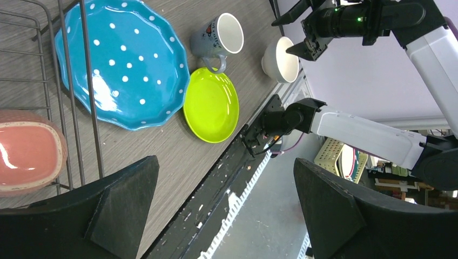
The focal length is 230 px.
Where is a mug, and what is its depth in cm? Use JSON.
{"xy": [216, 40], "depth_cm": 39.2}
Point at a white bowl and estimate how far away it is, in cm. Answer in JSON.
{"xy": [278, 62], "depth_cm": 58.7}
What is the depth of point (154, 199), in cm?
38.5
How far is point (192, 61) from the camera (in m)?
0.454
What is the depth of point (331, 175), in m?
0.103
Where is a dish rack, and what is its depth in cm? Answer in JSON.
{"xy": [19, 24], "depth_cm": 26.4}
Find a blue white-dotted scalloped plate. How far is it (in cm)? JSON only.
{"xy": [140, 71], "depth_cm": 36.7}
